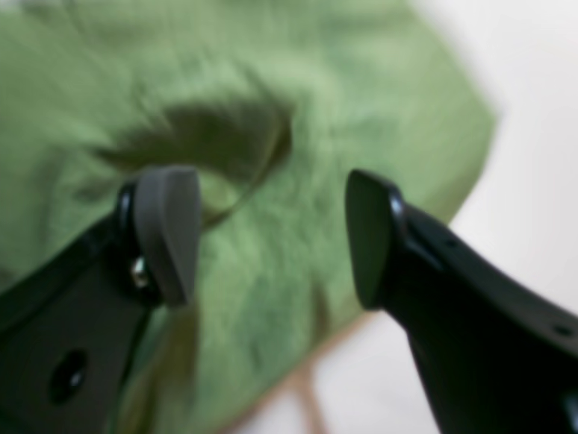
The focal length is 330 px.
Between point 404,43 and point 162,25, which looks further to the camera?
point 404,43

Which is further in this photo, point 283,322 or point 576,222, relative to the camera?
point 576,222

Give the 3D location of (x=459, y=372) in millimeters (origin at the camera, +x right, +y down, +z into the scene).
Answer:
(34, 31, 68)

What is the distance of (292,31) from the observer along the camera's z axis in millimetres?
215

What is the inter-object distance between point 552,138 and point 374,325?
197mm

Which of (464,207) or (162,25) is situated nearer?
(162,25)

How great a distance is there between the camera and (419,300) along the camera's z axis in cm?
7.9

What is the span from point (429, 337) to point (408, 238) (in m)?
0.023

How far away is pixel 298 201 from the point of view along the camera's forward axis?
0.192 meters

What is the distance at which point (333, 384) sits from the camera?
0.199 meters

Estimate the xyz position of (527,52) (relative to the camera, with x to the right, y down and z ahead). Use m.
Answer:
(0.185, -0.128, 0.264)

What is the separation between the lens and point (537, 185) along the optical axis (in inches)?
9.72

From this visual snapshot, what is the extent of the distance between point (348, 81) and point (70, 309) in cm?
20.5

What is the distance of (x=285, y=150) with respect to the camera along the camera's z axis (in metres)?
0.195

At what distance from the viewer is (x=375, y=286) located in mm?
91

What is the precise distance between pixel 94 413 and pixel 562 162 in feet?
1.046

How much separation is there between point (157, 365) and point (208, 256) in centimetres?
6.2

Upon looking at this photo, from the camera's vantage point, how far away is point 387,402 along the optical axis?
0.204 m

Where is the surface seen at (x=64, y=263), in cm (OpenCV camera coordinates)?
(-4.9, 1.0, 6.9)

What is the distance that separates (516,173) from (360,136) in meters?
0.125

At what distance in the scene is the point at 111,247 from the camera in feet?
0.252
